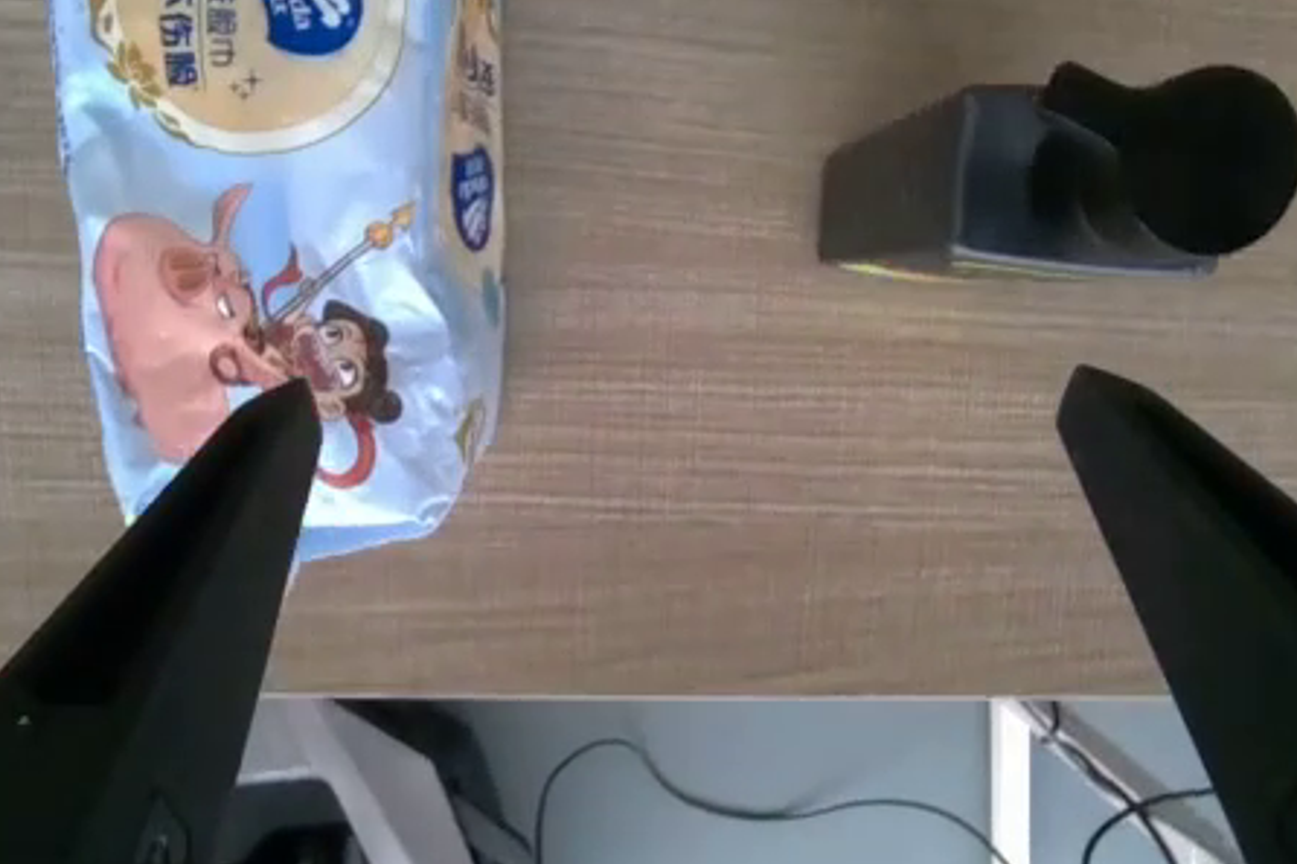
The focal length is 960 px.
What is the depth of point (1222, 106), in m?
0.155
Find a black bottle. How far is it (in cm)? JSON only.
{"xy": [1074, 178], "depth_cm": 18.1}
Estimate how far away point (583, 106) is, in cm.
28.0
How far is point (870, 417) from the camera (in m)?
0.301
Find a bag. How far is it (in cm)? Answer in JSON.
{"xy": [280, 65], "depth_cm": 16.9}
